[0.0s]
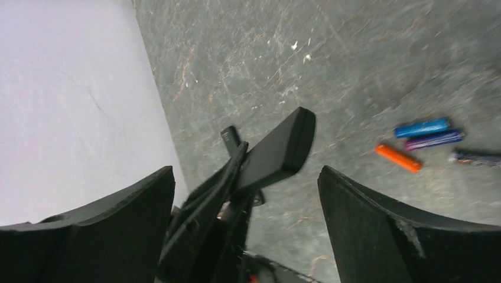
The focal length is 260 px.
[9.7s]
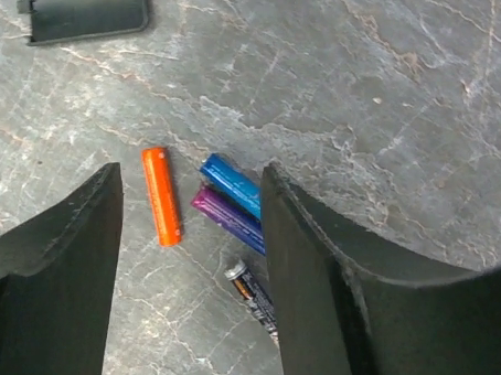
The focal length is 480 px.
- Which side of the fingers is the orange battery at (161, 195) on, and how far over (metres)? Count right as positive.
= -0.013
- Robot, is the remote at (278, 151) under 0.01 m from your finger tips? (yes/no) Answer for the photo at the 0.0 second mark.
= No
